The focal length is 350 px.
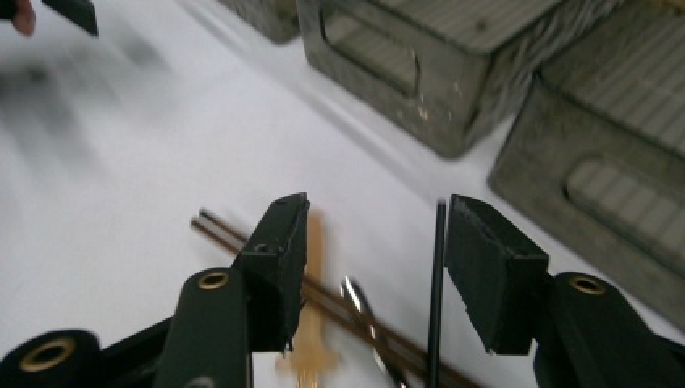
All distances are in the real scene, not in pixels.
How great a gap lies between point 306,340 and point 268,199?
8.8 centimetres

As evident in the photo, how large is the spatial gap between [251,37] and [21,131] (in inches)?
7.66

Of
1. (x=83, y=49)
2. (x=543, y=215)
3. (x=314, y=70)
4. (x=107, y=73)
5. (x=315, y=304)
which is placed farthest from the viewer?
(x=83, y=49)

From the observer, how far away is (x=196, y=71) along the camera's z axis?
290mm

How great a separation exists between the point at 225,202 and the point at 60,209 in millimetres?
111

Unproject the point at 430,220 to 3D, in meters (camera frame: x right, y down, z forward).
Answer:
(0.049, 0.015, 0.195)

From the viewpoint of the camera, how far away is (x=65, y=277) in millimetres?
198

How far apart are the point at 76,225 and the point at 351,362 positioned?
18.8 cm

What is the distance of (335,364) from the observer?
0.519ft

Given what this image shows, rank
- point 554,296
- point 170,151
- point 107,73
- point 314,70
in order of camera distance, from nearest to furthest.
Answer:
1. point 554,296
2. point 170,151
3. point 314,70
4. point 107,73

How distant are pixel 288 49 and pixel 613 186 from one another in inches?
9.83

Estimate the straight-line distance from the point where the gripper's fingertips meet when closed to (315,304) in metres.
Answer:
0.066

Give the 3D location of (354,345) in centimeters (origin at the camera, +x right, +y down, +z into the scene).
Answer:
(0.6, 7.1, 16.4)

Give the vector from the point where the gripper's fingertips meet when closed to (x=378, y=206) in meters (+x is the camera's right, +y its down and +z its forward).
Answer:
(0.012, 0.000, 0.091)

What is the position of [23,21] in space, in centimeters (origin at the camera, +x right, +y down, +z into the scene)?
(-22.5, -12.1, 24.7)

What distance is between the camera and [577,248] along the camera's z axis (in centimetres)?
17.4

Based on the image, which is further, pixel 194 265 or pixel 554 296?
pixel 194 265

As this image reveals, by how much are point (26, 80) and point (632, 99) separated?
47.6 cm

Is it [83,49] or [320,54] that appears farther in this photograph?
[83,49]

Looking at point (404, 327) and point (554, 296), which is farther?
point (404, 327)

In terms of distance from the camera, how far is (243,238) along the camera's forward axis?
6.87 inches

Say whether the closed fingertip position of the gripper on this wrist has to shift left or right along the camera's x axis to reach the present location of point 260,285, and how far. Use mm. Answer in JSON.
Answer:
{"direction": "left", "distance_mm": 25}

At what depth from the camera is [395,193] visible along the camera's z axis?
207 millimetres

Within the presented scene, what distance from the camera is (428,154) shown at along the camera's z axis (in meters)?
0.220

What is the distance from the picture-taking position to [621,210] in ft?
0.612

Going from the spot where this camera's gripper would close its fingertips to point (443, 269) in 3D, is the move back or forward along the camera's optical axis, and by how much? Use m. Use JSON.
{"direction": "forward", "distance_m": 0.067}

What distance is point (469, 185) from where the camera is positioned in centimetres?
20.5
